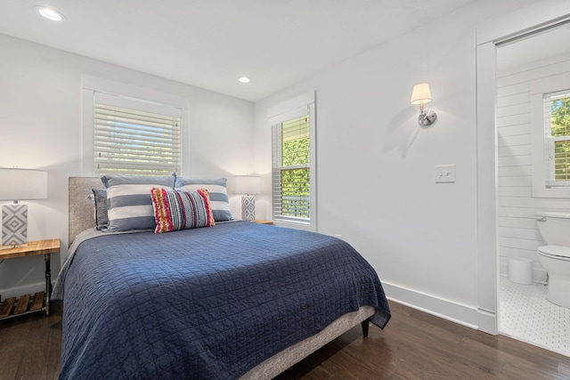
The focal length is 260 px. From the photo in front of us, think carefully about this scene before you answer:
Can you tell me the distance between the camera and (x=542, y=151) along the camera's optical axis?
2.80 m

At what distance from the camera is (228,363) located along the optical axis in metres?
1.05

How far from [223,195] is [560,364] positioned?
2.81 meters

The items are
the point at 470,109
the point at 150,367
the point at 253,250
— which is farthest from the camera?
the point at 470,109

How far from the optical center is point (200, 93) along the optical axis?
353cm

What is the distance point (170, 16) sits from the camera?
2.08 meters

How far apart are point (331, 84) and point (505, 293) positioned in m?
2.80

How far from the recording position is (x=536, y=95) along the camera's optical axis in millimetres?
2820

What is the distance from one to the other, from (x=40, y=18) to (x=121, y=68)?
83cm

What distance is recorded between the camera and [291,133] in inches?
140

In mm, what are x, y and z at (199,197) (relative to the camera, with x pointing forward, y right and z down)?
(2506, -809, 68)

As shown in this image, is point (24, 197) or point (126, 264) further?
point (24, 197)

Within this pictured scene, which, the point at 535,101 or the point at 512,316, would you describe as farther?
the point at 535,101

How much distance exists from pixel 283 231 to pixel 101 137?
2248 mm

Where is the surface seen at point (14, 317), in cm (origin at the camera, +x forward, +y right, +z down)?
(211, -217, 102)

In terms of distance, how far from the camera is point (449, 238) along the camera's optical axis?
210cm

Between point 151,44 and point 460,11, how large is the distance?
2.63 meters

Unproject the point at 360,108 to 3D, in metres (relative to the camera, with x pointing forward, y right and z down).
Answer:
(2.70, 0.77, -0.84)

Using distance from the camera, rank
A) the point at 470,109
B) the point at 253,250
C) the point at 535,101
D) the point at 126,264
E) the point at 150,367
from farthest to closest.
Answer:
the point at 535,101 > the point at 470,109 > the point at 253,250 > the point at 126,264 > the point at 150,367

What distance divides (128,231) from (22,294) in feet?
4.14

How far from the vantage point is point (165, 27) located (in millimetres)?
2209

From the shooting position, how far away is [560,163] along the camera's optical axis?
2.76 m

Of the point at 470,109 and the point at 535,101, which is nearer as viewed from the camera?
the point at 470,109
